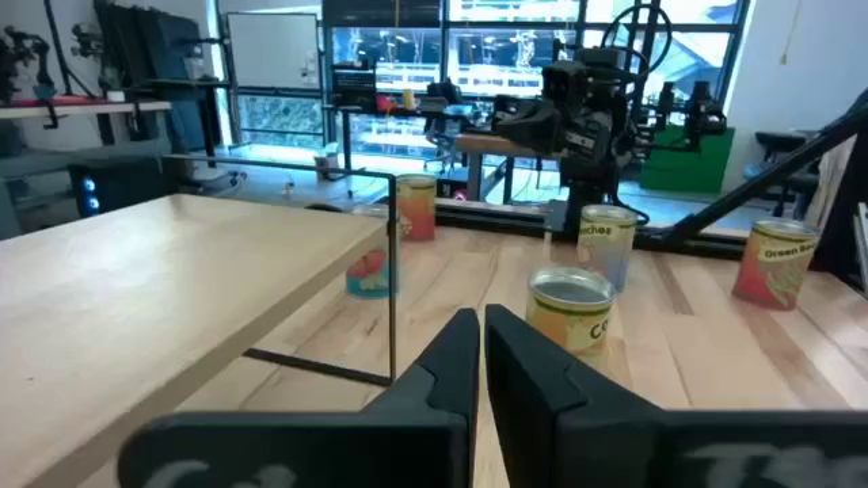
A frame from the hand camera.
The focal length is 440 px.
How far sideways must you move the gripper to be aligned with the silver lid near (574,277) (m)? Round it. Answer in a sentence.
The left/right gap between the gripper fingers and the silver lid near (574,277) measures 0.10 meters right.
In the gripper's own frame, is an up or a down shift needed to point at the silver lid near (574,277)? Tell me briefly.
It's down.
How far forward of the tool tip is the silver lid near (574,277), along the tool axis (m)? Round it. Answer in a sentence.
The fingertips would come level with the silver lid near (574,277) after a forward move of 0.24 meters.
